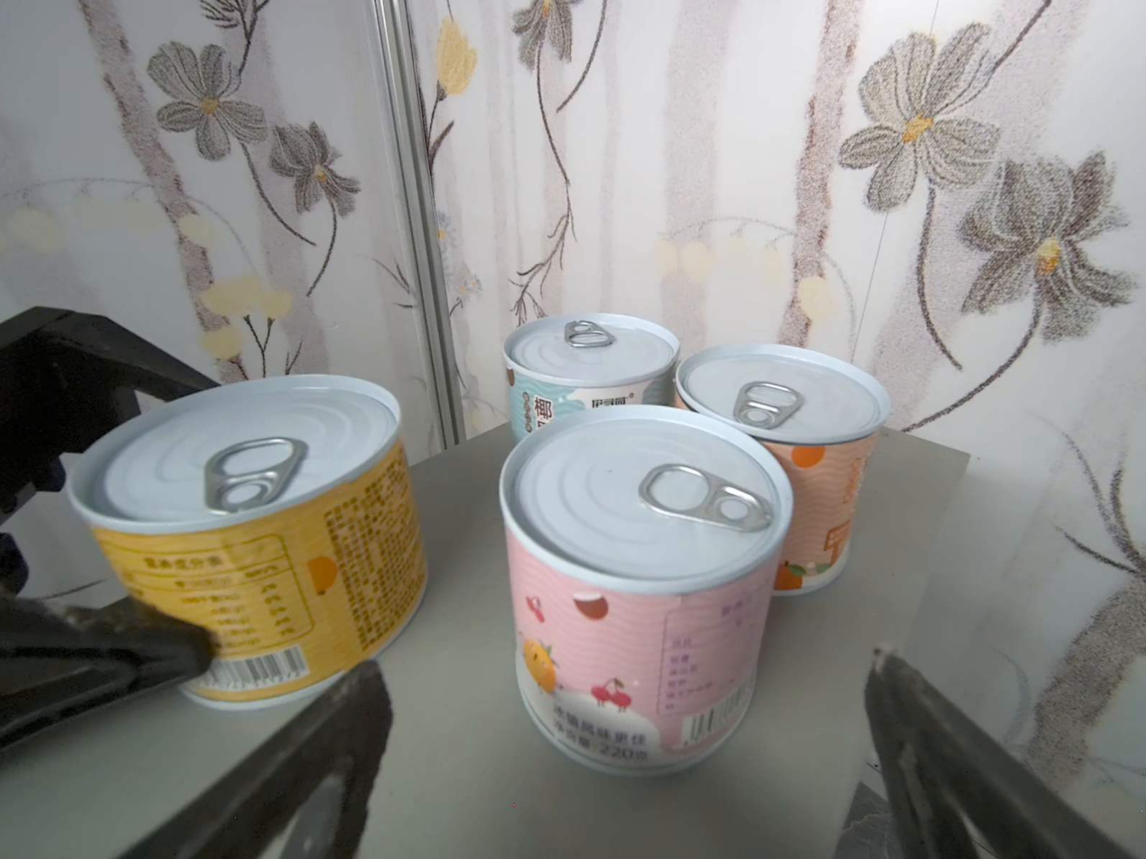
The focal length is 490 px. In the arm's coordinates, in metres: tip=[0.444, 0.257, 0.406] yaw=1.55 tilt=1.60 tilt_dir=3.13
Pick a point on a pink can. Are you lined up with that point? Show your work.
Pink can: at (643, 588)
Spot straight below the gripper: (616, 833)
Error right in the picture: about 0.004 m
Error up in the picture: about 0.010 m
Picture right, in the arm's axes = (cos(yaw), sin(yaw)) = (cos(1.55), sin(1.55)) = (0.021, 1.000)
Picture up, in the arm's axes = (-sin(yaw), cos(yaw)) = (-1.000, 0.021)
Move = error right * picture right + error up * picture up = 0.004 * (0.021, 1.000) + 0.010 * (-1.000, 0.021) = (-0.010, 0.004) m
Goal = tip + move = (0.444, 0.257) + (-0.010, 0.004) = (0.434, 0.261) m
Distance to move = sqrt((-0.010)^2 + 0.004^2) = 0.011 m
Lined up (within 0.02 m)? 0.011 < 0.02, so yes
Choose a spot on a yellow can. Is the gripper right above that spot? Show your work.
Yellow can: at (256, 535)
Spot straight below the gripper: (616, 833)
Error right in the picture: about -0.087 m
Error up in the picture: about 0.029 m
Picture right, in the arm's axes = (cos(yaw), sin(yaw)) = (cos(1.55), sin(1.55)) = (0.021, 1.000)
Picture up, in the arm's axes = (-sin(yaw), cos(yaw)) = (-1.000, 0.021)
Move = error right * picture right + error up * picture up = -0.087 * (0.021, 1.000) + 0.029 * (-1.000, 0.021) = (-0.031, -0.086) m
Goal = tip + move = (0.444, 0.257) + (-0.031, -0.086) = (0.413, 0.171) m
Distance to move = sqrt((-0.031)^2 + (-0.086)^2) = 0.091 m
Lined up (within 0.02 m)? 0.091 >= 0.02, so no
